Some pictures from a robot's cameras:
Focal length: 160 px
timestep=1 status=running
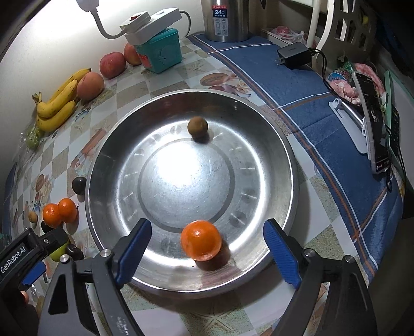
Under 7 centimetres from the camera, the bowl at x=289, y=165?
No.
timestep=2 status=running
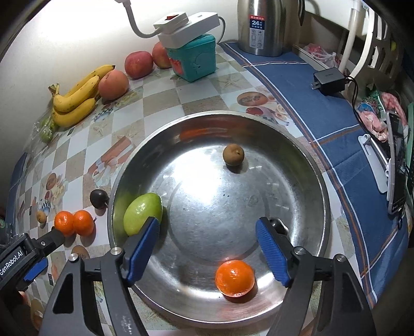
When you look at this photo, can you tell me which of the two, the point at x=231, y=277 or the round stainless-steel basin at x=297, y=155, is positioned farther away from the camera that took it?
round stainless-steel basin at x=297, y=155
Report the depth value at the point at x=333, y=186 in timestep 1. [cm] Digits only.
15.1
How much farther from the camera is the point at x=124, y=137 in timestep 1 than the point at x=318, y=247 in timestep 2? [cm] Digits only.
7.6
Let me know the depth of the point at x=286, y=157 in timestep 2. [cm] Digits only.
16.5
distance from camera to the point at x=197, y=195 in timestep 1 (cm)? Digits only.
16.8
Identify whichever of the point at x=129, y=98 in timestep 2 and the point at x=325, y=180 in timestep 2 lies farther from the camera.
point at x=129, y=98 in timestep 2
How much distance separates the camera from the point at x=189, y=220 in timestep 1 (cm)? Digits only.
16.0
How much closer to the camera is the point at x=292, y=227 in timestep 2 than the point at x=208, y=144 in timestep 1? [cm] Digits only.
4.0
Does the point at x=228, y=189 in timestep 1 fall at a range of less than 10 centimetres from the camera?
No.
